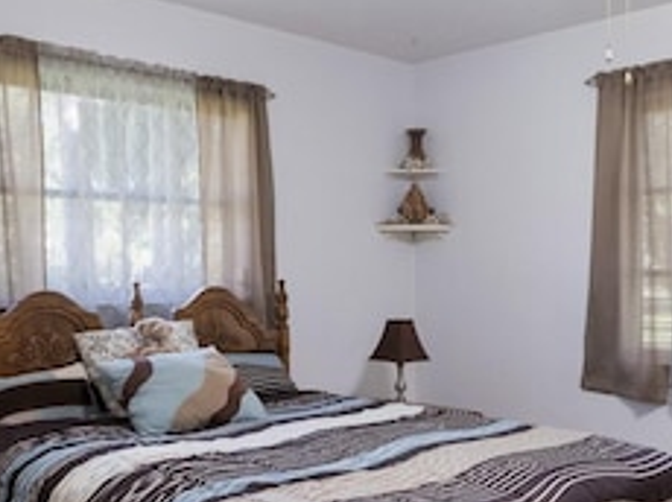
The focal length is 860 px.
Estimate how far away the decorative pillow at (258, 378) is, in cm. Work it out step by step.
Opposite edges: (227, 353), (298, 391)
Physical span ≈ 37.2 cm
Apparent span = √((298 - 227)² + (391 - 353)²) = 81 px
Depth = focal length × physical span / apparent span = 860 × 37.2 / 81 = 395.0 cm
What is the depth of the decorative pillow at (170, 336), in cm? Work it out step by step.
Opposite edges: (135, 338), (196, 333)
Physical span ≈ 25.7 cm
Apparent span = √((196 - 135)² + (338 - 333)²) = 61 px
Depth = focal length × physical span / apparent span = 860 × 25.7 / 61 = 362.3 cm
